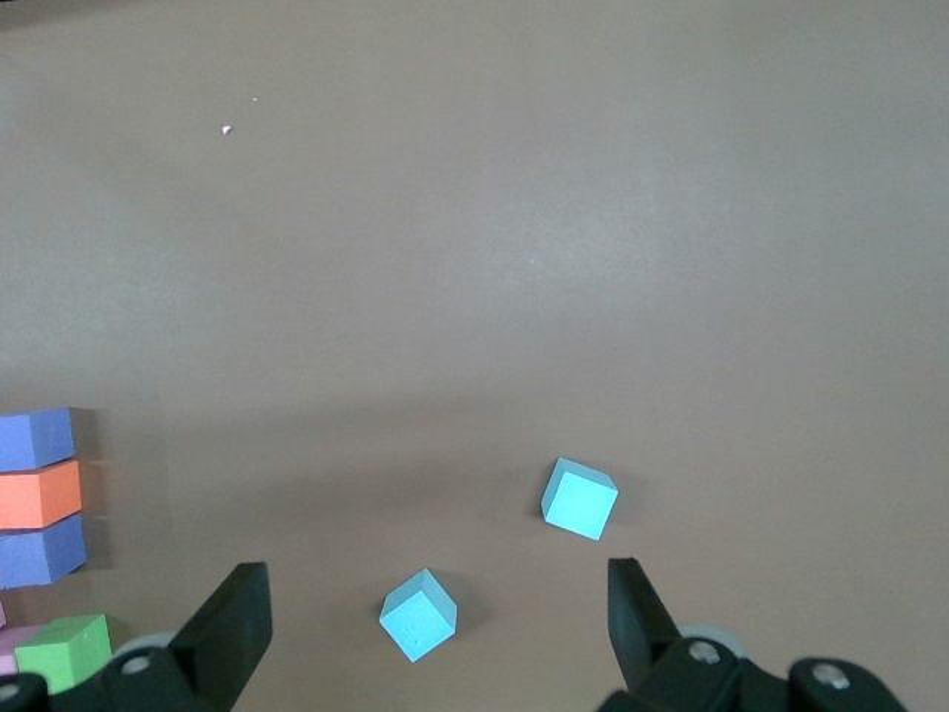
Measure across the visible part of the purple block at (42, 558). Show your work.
Real size ≈ 6.0 cm
Endpoints: (34, 529), (49, 582)
Size in pixels = √((49 − 34)² + (582 − 529)²) = 55 px
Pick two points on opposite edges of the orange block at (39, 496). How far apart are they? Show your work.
Real size ≈ 6.4 cm
Endpoints: (34, 470), (45, 527)
Size in pixels = √((45 − 34)² + (527 − 470)²) = 58 px
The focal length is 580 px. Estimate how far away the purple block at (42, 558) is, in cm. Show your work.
Depth = focal length × real size / size in pixels = 580 × 6.0 / 55 = 63.3 cm
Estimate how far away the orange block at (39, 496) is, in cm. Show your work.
Depth = focal length × real size / size in pixels = 580 × 6.4 / 58 = 64.0 cm
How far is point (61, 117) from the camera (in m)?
0.638
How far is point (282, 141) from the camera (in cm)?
63.4
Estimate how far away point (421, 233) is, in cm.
63.9
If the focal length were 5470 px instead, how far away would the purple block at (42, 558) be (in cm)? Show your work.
Depth = focal length × real size / size in pixels = 5470 × 6.0 / 55 = 596.7 cm
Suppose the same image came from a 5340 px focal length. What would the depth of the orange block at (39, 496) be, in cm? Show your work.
Depth = focal length × real size / size in pixels = 5340 × 6.4 / 58 = 589.2 cm
